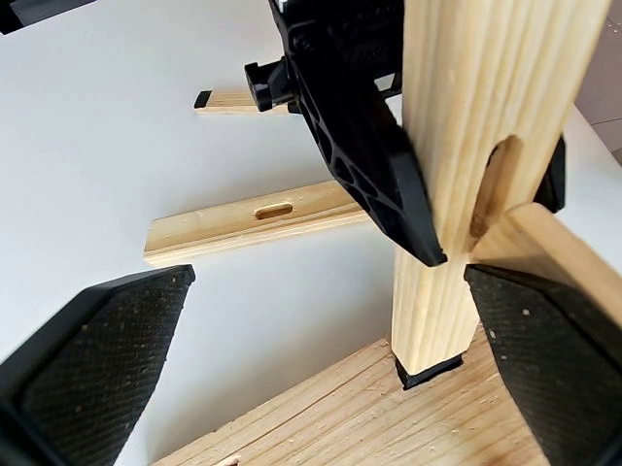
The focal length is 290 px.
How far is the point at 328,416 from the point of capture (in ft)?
0.557

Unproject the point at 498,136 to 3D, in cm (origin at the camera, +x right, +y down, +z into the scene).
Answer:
(4.0, -2.6, 6.6)

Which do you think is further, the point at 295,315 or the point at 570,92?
the point at 295,315

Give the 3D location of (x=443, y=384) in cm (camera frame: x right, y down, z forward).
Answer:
(7.2, 7.8, 17.3)

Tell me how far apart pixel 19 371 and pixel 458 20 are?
0.092 metres

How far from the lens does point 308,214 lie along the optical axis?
22.7 cm

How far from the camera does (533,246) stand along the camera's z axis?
7.6cm

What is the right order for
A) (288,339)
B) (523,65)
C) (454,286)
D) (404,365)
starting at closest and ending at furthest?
(523,65)
(454,286)
(404,365)
(288,339)

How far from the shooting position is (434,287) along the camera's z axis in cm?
10.6

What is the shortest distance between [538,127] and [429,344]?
99 millimetres

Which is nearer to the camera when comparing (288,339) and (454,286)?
(454,286)

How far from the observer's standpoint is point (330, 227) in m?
0.243

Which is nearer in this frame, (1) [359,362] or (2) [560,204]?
(2) [560,204]

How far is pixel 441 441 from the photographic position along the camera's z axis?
16.3 centimetres

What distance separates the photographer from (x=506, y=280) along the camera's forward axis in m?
0.075

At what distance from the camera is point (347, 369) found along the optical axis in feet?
0.585

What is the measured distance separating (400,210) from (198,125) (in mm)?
313

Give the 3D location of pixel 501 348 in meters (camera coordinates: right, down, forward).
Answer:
(0.047, 0.025, 0.077)

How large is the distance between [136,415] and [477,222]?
0.348 ft

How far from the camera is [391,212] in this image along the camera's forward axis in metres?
0.088

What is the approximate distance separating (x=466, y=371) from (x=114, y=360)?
0.587 feet

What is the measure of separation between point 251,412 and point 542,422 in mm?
155

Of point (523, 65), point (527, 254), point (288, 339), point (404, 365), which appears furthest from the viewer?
point (288, 339)
